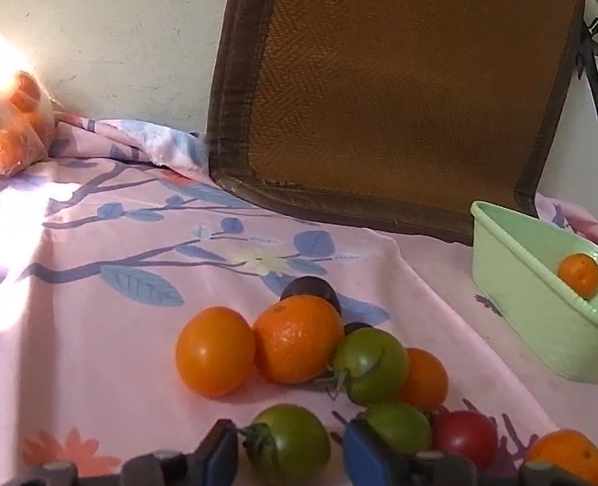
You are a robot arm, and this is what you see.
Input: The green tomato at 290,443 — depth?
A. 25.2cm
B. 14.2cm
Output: B. 14.2cm
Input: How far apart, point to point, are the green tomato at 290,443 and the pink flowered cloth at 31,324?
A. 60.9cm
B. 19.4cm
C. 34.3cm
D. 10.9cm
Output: D. 10.9cm
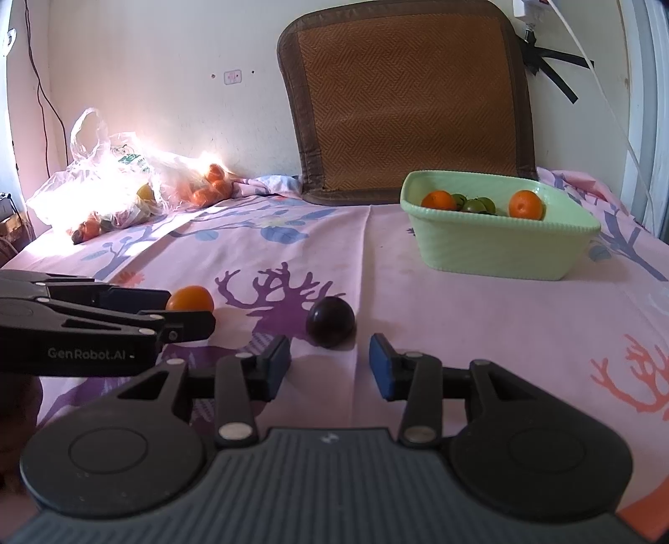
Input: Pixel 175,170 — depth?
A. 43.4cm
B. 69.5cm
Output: A. 43.4cm
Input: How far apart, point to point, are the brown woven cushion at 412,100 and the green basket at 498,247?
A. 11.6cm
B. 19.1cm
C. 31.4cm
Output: C. 31.4cm
